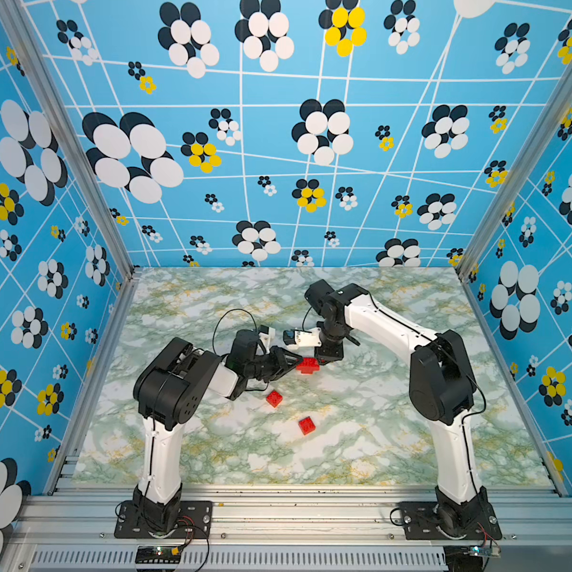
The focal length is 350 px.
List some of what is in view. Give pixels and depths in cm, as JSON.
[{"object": "red lego brick", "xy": [275, 398], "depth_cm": 91.2}, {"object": "small red lego brick", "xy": [307, 426], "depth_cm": 86.6}]
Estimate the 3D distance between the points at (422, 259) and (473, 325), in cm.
28.6
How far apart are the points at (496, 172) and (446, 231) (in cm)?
21.9
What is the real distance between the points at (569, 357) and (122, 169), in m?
1.226
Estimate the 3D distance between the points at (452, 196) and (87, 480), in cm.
122.5
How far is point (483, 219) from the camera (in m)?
1.101
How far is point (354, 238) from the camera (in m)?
1.181
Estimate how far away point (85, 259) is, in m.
1.018
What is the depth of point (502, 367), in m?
1.040
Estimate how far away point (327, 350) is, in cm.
84.6
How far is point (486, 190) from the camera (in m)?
1.025
